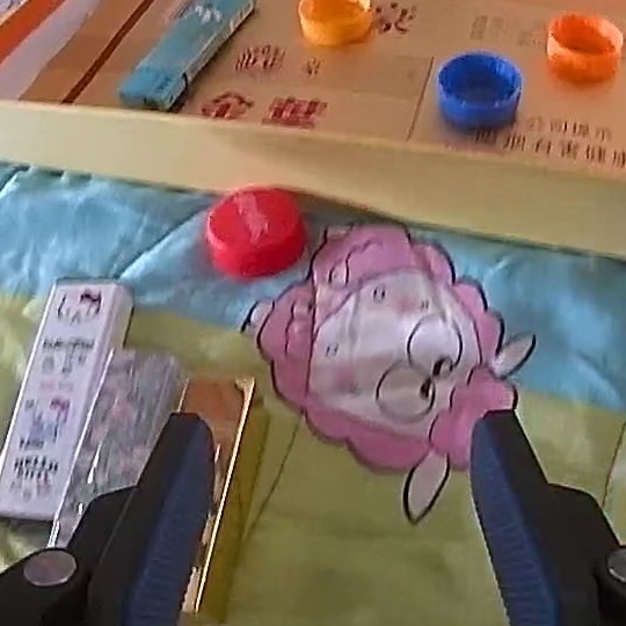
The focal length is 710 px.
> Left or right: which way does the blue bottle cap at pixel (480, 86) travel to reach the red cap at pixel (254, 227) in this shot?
left
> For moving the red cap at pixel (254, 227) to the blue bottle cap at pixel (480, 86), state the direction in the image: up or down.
up
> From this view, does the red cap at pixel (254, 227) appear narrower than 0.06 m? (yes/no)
yes
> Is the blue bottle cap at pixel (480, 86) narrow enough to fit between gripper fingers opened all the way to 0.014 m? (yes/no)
no
